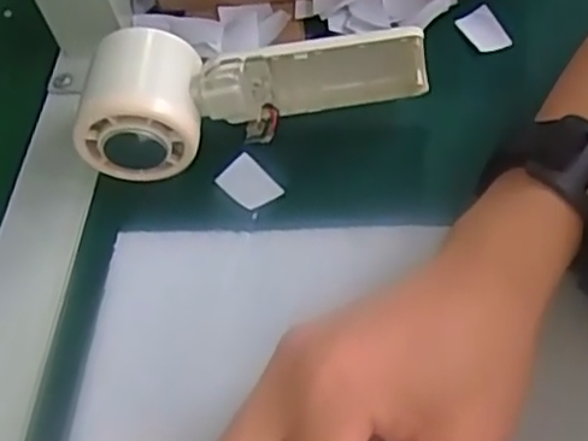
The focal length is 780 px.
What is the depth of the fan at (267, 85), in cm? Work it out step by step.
Edge pixels: (82, 92), (427, 92)
Actual size ~ 16.6 cm
Size in pixels = 427 - 82 = 345 px
Distance = focal length * actual size / size in pixels = 780 * 16.6 / 345 = 37.5 cm
